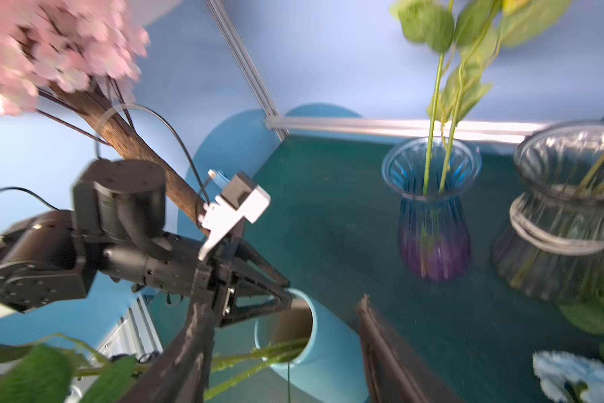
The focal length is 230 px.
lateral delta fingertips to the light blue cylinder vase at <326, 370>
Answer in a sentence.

The left-right offset of the light blue cylinder vase at <326, 370> with respect to the end effector is 5.0 centimeters right.

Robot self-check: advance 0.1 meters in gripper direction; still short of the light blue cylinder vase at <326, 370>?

no

